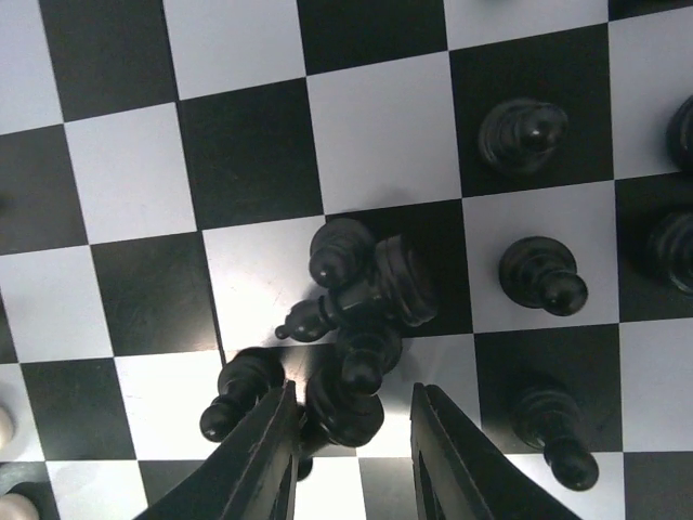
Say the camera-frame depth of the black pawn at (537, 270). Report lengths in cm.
The camera is 8.3 centimeters from the black pawn at (537, 270).

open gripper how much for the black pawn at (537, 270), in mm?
My estimate is 15 millimeters.

